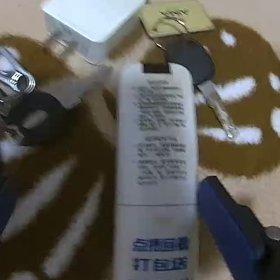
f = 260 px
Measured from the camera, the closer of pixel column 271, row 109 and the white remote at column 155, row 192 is the white remote at column 155, row 192.
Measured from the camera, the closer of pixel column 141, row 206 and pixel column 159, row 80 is pixel column 141, row 206.
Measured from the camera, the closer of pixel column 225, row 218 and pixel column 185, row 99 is pixel column 225, row 218.
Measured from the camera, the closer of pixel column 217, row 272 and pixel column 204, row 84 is pixel column 217, row 272.
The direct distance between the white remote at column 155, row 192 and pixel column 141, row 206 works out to 0.9 cm.
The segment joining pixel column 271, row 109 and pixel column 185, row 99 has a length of 7.0 cm.
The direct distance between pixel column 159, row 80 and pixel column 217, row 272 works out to 11.3 cm.
